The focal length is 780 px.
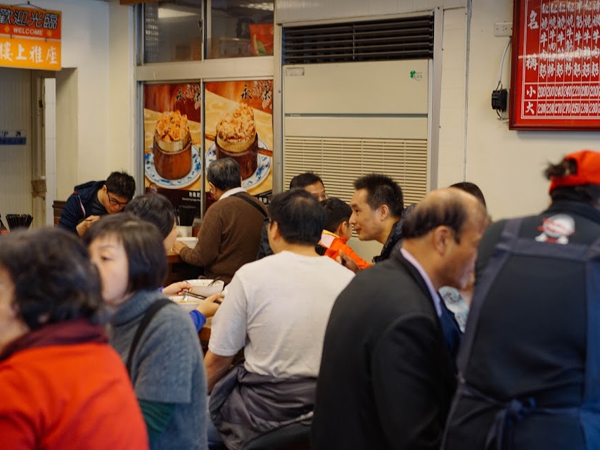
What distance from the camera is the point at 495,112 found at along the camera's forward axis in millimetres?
5235

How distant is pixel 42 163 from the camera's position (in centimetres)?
870

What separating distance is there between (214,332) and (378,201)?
142cm

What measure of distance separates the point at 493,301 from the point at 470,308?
75 millimetres

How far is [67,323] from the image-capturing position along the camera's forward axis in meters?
1.50

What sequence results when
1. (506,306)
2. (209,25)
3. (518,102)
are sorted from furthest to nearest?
(209,25), (518,102), (506,306)

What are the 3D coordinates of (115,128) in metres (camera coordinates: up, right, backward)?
(0.94, -1.80, -7.62)

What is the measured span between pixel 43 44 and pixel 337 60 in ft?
9.10

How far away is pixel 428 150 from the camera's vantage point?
18.2 ft

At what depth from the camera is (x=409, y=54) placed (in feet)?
18.3

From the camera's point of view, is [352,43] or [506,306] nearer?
[506,306]

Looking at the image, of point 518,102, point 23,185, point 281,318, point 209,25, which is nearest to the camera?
point 281,318

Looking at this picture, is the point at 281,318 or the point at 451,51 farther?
the point at 451,51

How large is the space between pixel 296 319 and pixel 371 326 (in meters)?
0.89

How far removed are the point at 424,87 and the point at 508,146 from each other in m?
0.75

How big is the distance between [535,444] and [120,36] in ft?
20.9

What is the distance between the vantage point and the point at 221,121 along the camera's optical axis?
22.6ft

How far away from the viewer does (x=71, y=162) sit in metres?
7.48

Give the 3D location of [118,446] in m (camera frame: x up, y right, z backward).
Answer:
(-0.42, -0.34, -1.49)

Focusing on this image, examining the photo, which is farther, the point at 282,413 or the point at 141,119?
the point at 141,119

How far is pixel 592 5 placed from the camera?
475 cm

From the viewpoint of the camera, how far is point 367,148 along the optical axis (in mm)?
5902

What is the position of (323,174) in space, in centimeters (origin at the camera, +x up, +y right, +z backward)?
(40, 18, -620)
